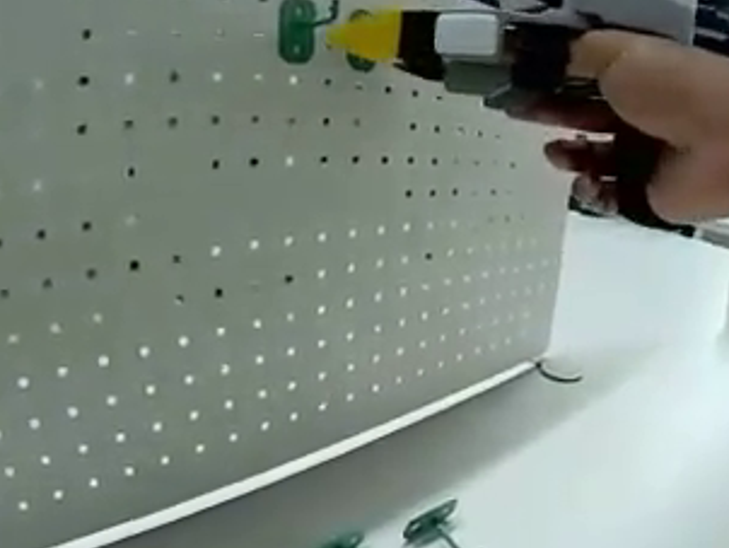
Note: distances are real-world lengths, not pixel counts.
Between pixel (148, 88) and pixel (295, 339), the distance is 8 inches.
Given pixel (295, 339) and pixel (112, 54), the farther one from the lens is pixel (295, 339).
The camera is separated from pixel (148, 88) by 10 inches.
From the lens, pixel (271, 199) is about 12 inches away.
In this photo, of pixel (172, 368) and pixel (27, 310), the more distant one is pixel (172, 368).
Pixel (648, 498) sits 13 inches from the camera.
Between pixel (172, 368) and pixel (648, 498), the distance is 14 inches.
